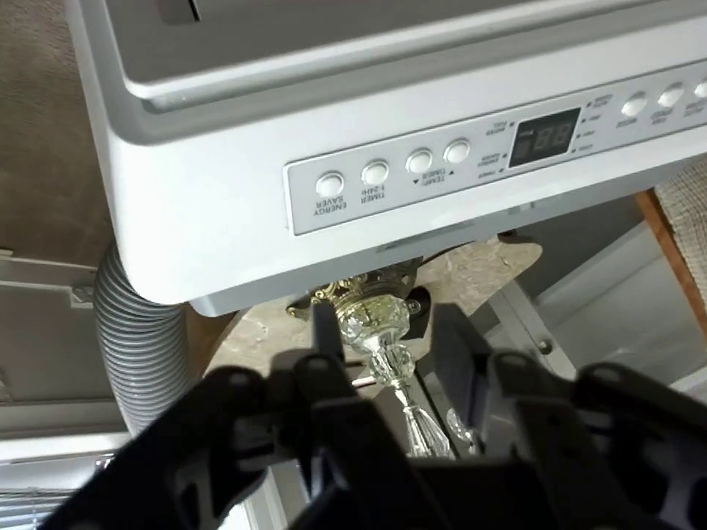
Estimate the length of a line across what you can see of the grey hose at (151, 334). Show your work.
True span: about 12.5 cm
Endpoints: (98, 341), (185, 330)
Span in the image = sqrt((185 - 98)^2 + (341 - 330)^2) = 88 px
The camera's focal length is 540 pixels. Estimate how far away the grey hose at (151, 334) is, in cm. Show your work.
Depth = focal length * true span / span in the image = 540 * 12.5 / 88 = 76.7 cm
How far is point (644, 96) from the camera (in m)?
0.309
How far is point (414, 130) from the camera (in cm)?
27.5
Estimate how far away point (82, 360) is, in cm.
126.4
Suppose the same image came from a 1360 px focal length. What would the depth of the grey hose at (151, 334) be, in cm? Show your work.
Depth = focal length * true span / span in the image = 1360 * 12.5 / 88 = 193.2 cm
